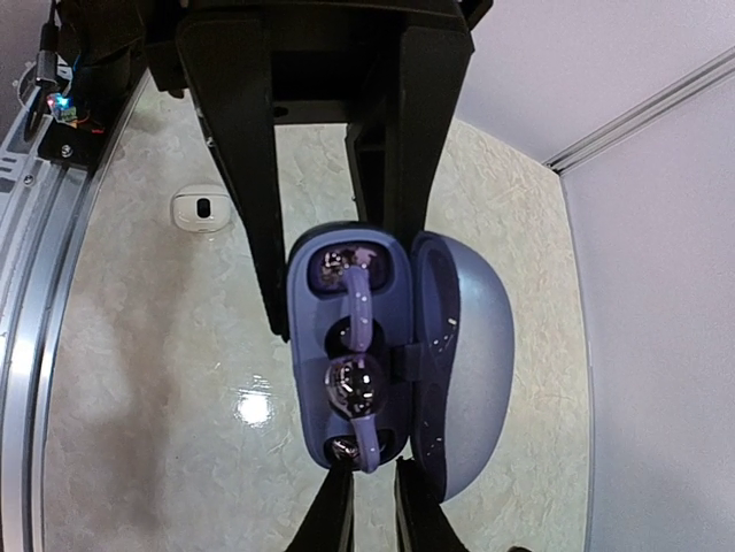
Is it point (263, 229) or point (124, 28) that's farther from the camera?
Point (124, 28)
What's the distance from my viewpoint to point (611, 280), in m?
0.597 m
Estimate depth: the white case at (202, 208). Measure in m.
0.329 m
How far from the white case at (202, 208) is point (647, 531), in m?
0.743 m
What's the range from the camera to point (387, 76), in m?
0.094 m
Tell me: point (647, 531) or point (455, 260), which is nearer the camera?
Point (455, 260)
